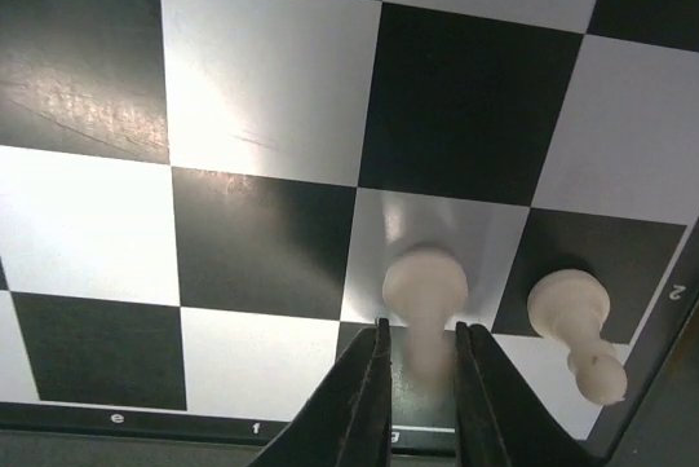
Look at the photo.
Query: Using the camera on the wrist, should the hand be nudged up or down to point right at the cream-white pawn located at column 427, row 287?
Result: Needs to go up.
